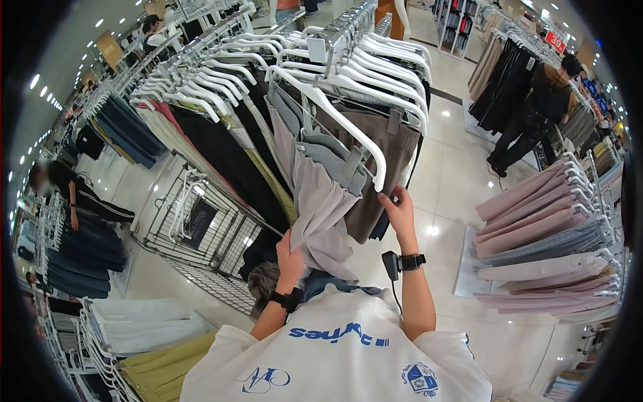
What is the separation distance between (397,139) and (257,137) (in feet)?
1.294

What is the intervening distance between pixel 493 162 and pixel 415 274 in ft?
5.628

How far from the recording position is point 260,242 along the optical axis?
3.310 feet

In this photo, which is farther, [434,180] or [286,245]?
[434,180]

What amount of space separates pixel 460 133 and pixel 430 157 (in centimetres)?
51.7

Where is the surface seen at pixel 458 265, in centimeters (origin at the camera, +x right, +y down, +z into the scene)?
(103.3, 49.8, 126.7)

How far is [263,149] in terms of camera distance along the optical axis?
0.608 meters

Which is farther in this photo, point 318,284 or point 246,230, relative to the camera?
point 246,230

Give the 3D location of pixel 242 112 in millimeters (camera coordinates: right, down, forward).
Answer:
(-209, -228, 476)

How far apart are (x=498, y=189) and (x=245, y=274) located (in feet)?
7.046

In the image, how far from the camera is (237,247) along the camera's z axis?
3.602ft

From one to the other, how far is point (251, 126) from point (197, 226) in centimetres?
69.8

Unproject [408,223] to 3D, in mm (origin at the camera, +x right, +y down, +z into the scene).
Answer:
(194, 54, 440)

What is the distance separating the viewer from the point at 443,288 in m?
1.244

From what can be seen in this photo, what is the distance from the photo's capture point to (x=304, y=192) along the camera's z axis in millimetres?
501

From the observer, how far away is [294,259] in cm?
45.6

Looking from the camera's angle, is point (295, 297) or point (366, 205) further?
point (366, 205)

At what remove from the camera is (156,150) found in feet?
5.189

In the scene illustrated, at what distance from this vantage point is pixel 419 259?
412 millimetres

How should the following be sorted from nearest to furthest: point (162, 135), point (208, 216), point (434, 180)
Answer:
point (162, 135) → point (208, 216) → point (434, 180)

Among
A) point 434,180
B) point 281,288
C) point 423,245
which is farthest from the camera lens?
point 434,180

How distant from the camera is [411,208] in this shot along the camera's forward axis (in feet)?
1.518

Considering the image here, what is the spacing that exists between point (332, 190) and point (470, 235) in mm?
1497
